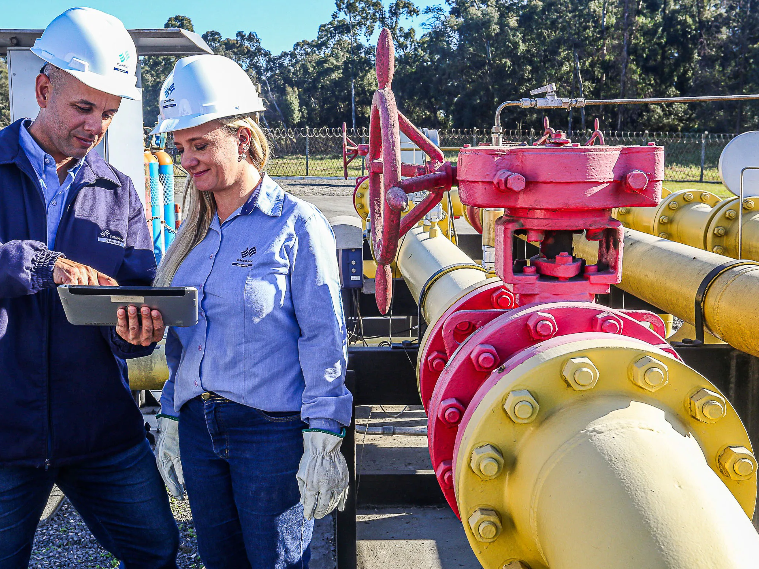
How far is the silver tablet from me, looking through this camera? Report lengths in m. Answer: The distance between the lens and the silver tablet is 2.17 metres.
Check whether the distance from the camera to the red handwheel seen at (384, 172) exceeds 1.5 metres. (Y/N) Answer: Y
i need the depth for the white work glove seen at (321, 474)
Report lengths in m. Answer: Along the camera's viewing axis, the white work glove seen at (321, 474) is 2.26 metres out.
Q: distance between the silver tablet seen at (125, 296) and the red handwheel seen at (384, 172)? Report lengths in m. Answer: A straight line from the silver tablet seen at (125, 296) to the red handwheel seen at (384, 172) would be 0.66 metres long.
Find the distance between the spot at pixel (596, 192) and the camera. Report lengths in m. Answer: From the viewpoint of this photo, the spot at pixel (596, 192) is 2.04 metres away.
